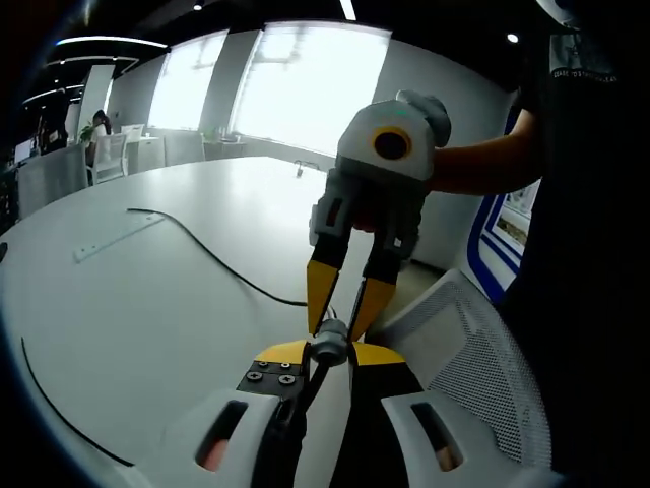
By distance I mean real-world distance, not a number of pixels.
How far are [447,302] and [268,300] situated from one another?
0.294 meters

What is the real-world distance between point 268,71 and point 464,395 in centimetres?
328.8

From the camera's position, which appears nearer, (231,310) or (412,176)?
(412,176)

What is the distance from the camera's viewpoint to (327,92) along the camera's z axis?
2027mm

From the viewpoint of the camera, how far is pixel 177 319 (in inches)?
9.79

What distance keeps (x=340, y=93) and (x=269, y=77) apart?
1033 millimetres

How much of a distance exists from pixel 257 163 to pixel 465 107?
7.002 ft

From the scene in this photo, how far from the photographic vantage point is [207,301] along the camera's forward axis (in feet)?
0.998

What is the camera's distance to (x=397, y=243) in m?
0.155

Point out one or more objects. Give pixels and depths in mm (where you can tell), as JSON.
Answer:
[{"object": "gland", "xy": [328, 343], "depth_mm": 111}, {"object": "thin black cable", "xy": [277, 299]}]

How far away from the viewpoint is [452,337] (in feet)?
0.805

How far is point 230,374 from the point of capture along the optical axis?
0.213m

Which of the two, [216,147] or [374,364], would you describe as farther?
[216,147]

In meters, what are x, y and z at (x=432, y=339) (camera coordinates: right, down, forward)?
(0.154, 0.138, 0.272)

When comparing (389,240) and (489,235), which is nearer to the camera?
(389,240)

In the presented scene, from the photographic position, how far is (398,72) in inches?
64.05

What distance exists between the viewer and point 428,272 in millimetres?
2408

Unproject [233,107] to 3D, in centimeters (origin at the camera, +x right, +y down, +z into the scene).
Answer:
(-133.8, -195.0, 233.5)
